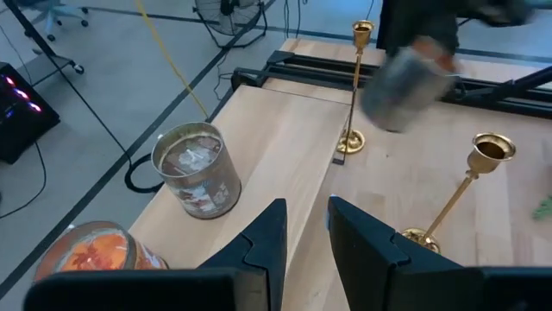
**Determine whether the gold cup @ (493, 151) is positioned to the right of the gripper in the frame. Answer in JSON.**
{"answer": true}

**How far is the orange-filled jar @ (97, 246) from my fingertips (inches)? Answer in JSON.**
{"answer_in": 9}

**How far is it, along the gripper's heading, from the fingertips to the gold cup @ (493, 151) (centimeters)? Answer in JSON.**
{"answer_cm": 14}

